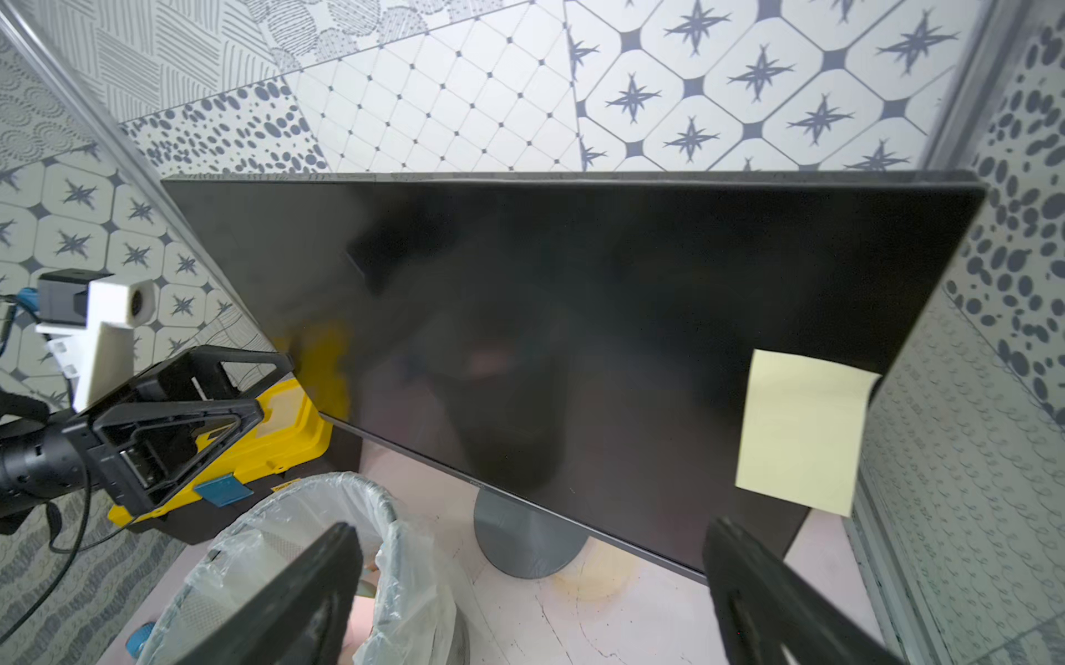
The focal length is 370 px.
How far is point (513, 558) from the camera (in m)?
0.568
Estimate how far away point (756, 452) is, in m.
0.207
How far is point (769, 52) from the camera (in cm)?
40.2
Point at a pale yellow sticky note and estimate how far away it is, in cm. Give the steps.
Pixel: (801, 428)
Edge pixels: (787, 500), (817, 359)
Apparent size = √((817 - 787)² + (500 - 359)²) = 144 px
Real size ≈ 7.4 cm
Depth = focal length · real size / apparent size = 370 · 7.4 / 144 = 19.0 cm
